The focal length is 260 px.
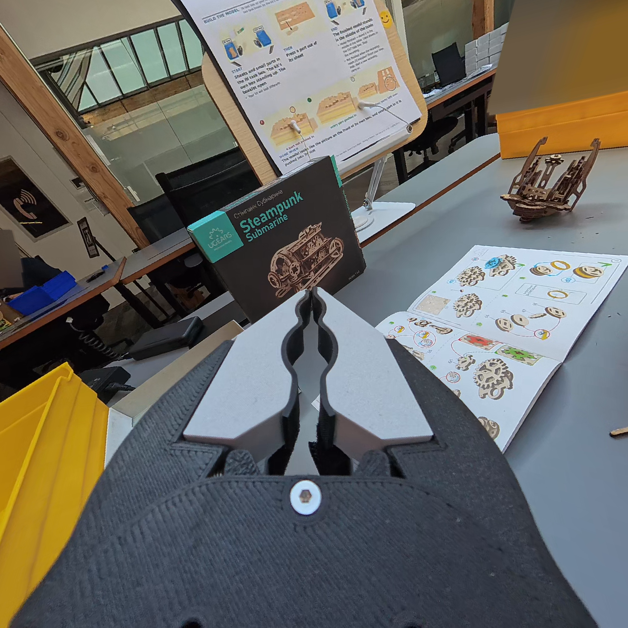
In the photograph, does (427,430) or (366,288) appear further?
(366,288)

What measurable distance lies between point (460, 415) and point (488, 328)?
216 millimetres

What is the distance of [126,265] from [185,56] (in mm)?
3301

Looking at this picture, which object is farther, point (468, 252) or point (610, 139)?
point (610, 139)

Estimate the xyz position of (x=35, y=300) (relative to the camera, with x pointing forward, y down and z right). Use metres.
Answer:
(1.492, -0.075, -1.575)

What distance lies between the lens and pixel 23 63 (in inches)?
67.43

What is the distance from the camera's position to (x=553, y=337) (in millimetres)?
214

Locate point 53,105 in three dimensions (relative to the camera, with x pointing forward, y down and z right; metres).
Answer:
(1.826, -1.443, -1.803)

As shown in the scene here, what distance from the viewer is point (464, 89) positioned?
205.1 cm

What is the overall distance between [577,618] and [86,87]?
15.411 ft

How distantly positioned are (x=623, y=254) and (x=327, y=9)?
0.515 m

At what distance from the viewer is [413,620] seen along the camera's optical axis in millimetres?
37

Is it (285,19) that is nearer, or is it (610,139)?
(285,19)

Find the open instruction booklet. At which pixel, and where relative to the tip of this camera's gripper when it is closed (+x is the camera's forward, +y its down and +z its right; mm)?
(509, 322), offset (88, 23, 180)

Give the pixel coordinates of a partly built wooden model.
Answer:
(547, 186)

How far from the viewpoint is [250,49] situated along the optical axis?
375 mm

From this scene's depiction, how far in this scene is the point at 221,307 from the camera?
20.40 inches

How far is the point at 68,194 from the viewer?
131.94 inches

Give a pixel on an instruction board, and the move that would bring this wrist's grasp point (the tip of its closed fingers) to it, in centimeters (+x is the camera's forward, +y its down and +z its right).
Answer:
(305, 75), offset (25.0, -35.0, -1.2)

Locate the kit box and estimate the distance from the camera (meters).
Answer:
(278, 237), 0.321 meters

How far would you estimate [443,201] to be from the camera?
512 millimetres
